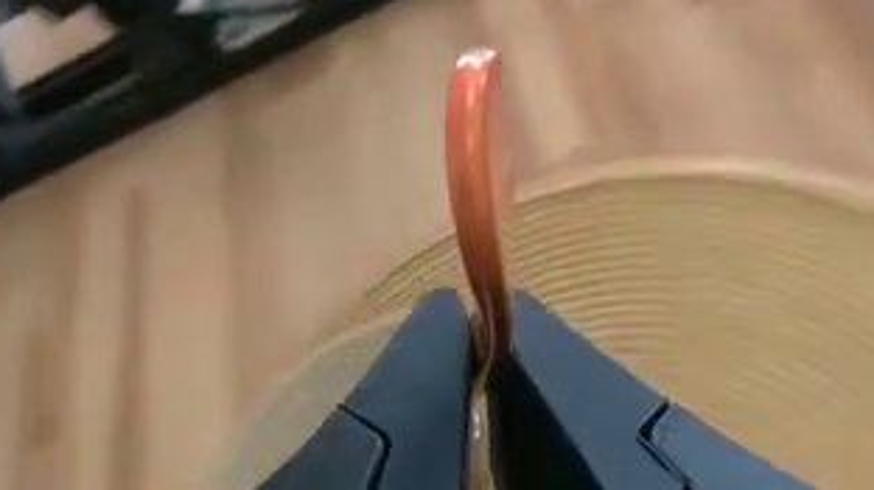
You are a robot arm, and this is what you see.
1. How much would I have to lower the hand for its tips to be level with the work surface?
238 millimeters
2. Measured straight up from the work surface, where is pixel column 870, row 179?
0 millimeters
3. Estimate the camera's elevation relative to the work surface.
334 millimeters
